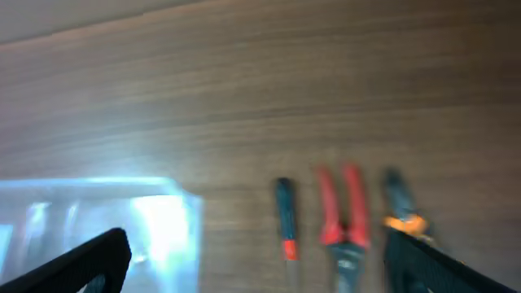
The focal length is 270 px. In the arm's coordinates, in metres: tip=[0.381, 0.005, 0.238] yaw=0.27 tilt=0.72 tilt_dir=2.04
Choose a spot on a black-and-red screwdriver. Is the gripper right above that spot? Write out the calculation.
Black-and-red screwdriver: pixel (284, 220)
Spot straight below the gripper: (291, 227)
Offset right in the image ≈ -0.009 m
Offset up in the image ≈ 0.010 m
Image right, in the arm's axes = (cos(yaw), sin(yaw)) = (cos(0.27), sin(0.27)) = (0.964, 0.267)
Image up, in the arm's axes = (-sin(yaw), cos(yaw)) = (-0.267, 0.964)
Move = offset right × image right + offset up × image up = -0.009 × (0.964, 0.267) + 0.010 × (-0.267, 0.964) = (-0.011, 0.007) m
Target = tip + move = (0.381, 0.005) + (-0.011, 0.007) = (0.370, 0.012) m
Distance to move = √((-0.011)² + 0.007²) = 0.013 m
Lined up (within 0.02 m)? 0.013 < 0.02, so yes
